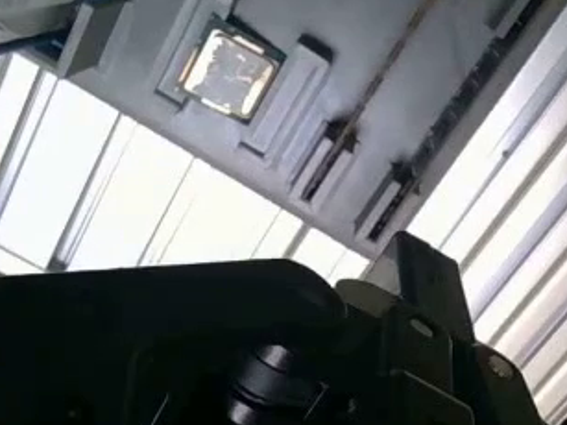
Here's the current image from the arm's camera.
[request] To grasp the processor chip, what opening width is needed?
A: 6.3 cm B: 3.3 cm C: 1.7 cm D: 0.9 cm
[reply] B
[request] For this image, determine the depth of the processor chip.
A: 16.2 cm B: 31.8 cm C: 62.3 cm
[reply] B
